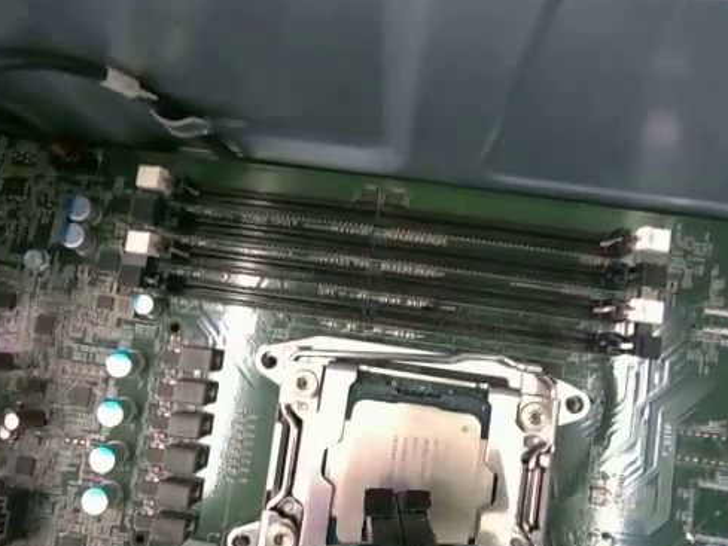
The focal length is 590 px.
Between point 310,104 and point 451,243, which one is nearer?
point 310,104

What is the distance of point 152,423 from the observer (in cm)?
18.2

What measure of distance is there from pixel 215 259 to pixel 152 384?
0.144 ft

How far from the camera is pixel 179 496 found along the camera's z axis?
0.570ft

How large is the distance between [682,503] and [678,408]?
28 millimetres

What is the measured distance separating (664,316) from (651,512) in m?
0.059

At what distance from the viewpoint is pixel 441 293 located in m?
0.183

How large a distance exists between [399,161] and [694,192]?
0.086m

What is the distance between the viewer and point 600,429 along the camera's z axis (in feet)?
0.580

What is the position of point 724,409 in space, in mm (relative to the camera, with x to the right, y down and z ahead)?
(108, 41, 176)

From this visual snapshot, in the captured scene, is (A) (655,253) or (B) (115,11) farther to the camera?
(A) (655,253)

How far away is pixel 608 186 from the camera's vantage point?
0.581ft

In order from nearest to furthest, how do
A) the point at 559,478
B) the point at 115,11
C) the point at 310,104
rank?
the point at 115,11 < the point at 310,104 < the point at 559,478

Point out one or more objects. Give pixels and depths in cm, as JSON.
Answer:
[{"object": "green motherboard", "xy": [719, 418], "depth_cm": 17.6}, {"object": "silver cpu cover", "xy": [541, 447], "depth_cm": 17.2}]

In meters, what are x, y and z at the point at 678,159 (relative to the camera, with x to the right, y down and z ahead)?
(0.079, -0.029, 0.150)

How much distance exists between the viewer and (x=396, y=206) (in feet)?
0.617

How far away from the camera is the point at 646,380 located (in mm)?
178

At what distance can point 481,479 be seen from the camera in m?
0.170
